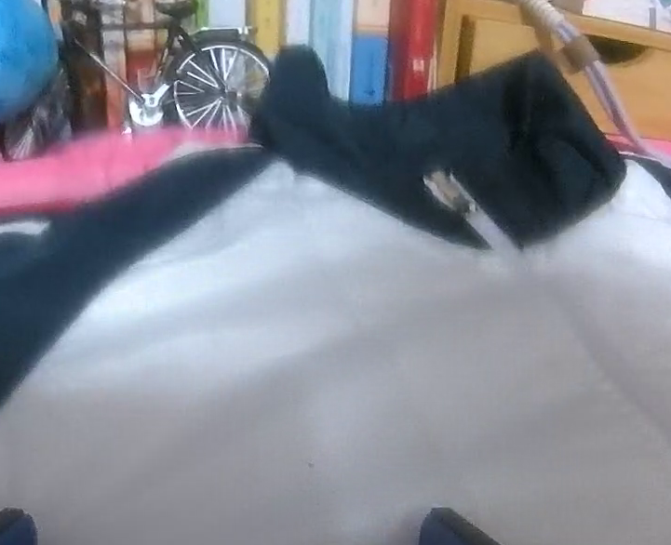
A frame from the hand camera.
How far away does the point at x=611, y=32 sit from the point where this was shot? 16.7 inches
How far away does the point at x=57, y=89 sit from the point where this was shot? 13.1 inches
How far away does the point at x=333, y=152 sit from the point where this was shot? 11.3 inches
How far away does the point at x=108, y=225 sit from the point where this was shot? 8.9 inches
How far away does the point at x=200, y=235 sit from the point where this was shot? 9.2 inches
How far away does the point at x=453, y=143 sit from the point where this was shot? 13.8 inches
